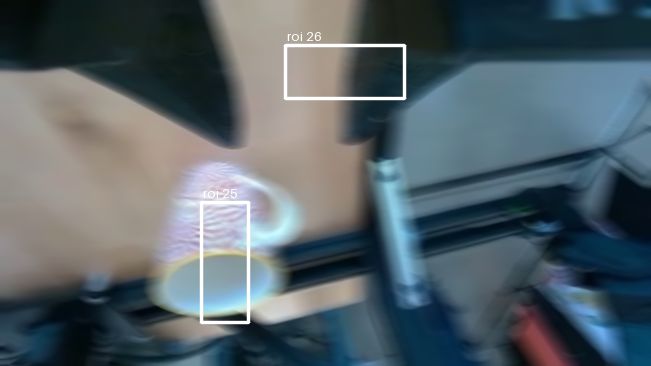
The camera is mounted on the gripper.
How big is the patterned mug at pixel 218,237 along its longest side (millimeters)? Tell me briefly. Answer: Roughly 117 millimetres.
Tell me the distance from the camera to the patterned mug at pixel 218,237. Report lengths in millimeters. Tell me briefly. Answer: About 219 millimetres.
